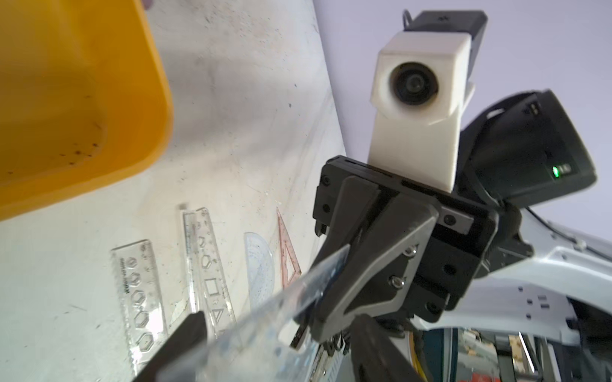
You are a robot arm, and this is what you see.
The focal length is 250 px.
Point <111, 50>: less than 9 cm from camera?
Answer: no
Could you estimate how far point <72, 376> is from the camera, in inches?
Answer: Approximately 6.1 in.
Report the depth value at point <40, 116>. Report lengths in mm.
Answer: 150 mm.
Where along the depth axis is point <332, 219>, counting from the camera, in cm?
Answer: Somewhere near 14.9 cm.
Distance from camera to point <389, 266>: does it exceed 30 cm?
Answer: no
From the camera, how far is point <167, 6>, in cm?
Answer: The camera is 24.9 cm from point <167, 6>.
